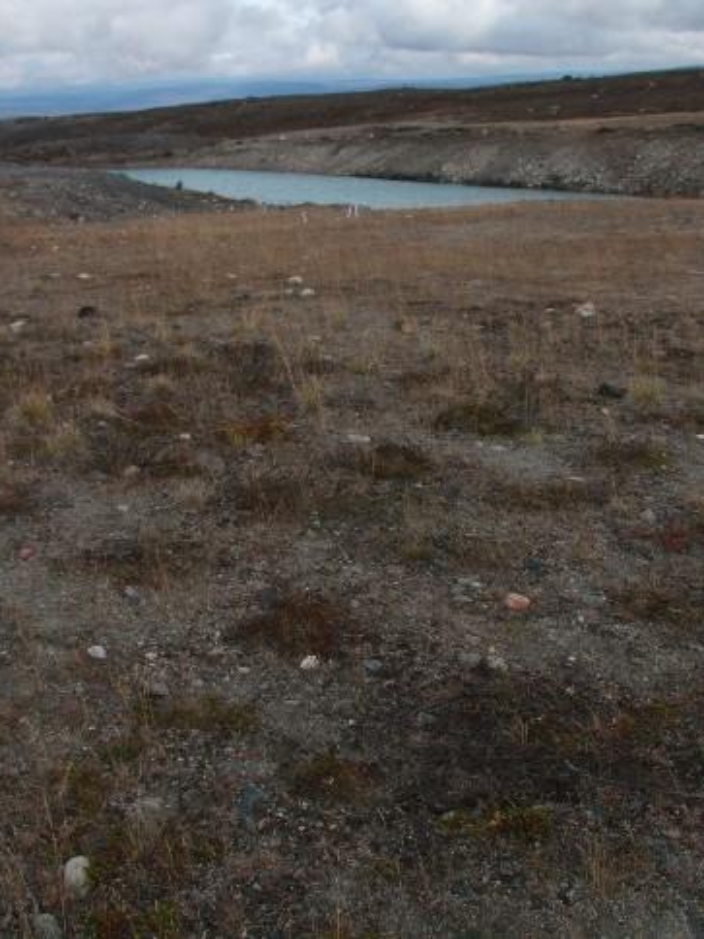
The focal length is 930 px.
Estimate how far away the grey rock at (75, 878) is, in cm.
435.9
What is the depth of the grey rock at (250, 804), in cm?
487.5
